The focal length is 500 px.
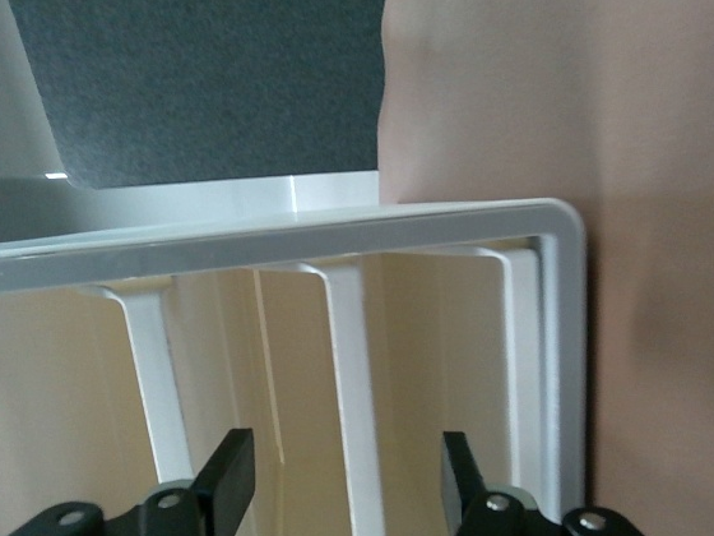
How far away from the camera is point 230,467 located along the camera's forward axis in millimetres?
133

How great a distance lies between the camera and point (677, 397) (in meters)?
0.141

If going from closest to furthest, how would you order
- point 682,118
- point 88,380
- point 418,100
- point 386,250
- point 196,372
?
point 682,118 → point 386,250 → point 196,372 → point 88,380 → point 418,100

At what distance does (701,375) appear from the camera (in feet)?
0.433

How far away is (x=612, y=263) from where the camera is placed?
0.168m

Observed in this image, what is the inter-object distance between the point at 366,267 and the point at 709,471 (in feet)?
0.390

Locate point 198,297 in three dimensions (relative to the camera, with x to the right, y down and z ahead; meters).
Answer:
(-0.066, 0.013, 0.209)

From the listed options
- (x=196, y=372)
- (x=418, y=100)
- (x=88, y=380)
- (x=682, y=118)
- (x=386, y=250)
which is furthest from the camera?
(x=418, y=100)

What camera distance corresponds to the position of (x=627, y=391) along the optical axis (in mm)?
165

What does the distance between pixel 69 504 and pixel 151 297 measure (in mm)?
70

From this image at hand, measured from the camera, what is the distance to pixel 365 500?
0.183 meters

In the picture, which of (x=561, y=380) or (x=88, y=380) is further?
(x=88, y=380)

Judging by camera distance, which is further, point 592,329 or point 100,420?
point 100,420

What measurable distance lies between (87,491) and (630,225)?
0.244 metres

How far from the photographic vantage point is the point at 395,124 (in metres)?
0.489

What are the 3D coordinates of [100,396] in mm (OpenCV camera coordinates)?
(-114, 57, 221)

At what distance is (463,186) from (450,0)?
115 mm

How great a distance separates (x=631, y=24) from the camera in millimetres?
151

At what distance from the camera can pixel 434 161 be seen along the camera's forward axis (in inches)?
14.67

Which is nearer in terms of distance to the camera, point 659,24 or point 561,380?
point 659,24

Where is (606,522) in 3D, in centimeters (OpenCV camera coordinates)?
(5.3, 5.4, 10.0)

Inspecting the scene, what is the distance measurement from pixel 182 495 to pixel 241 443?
3.2cm

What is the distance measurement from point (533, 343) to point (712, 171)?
0.276ft
